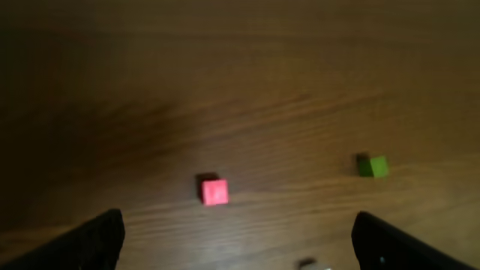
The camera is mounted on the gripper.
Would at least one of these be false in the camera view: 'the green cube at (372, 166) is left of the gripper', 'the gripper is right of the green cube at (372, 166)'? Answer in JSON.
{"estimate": "yes"}

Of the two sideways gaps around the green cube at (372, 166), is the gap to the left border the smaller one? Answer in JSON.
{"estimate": "no"}

